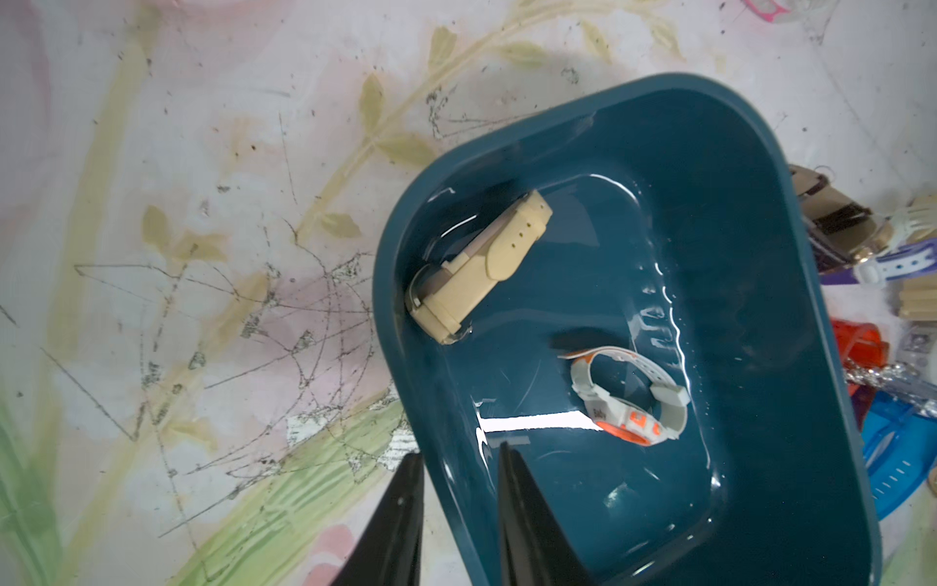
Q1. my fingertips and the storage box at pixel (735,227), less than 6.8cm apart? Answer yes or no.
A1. No.

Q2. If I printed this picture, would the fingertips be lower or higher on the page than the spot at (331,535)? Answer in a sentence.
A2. The fingertips are higher in the picture.

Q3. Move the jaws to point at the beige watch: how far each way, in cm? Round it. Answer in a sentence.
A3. 1cm to the right and 3cm up should do it.

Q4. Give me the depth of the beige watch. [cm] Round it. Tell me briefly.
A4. 13cm.

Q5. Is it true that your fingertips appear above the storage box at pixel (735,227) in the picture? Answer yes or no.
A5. No.

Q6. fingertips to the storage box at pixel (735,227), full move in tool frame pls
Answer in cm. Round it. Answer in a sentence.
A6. The hand-frame displacement from the fingertips to the storage box at pixel (735,227) is 12cm to the right, 4cm up and 8cm forward.

